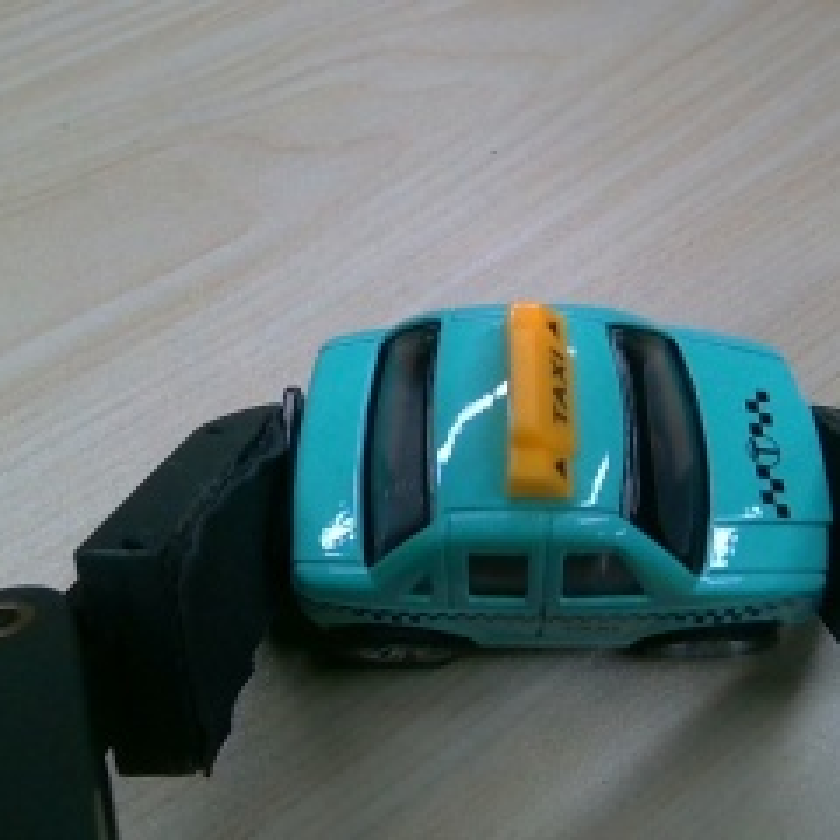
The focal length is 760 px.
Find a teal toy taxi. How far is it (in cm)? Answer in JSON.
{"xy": [554, 481], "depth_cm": 6.9}
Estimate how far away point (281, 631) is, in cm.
9.7
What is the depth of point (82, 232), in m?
0.134
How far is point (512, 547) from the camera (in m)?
0.070
